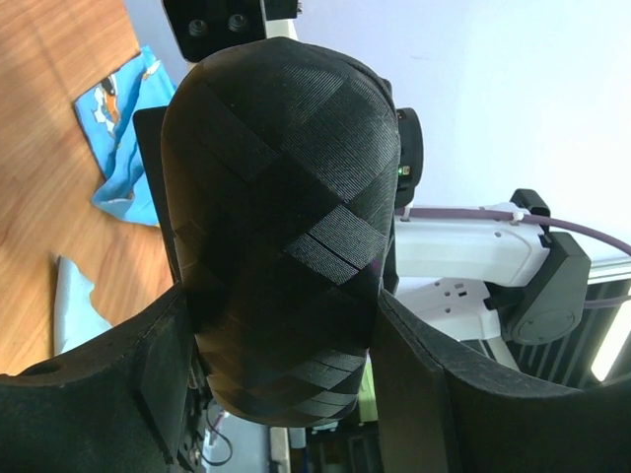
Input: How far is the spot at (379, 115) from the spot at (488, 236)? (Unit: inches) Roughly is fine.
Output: roughly 11 inches
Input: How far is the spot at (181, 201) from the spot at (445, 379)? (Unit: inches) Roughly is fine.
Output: roughly 3 inches
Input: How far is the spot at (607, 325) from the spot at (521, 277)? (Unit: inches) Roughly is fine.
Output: roughly 119 inches
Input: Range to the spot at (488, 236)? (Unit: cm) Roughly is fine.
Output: roughly 36 centimeters
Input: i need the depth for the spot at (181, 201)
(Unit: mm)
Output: roughly 106 millimeters
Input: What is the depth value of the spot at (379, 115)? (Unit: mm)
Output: roughly 99 millimeters
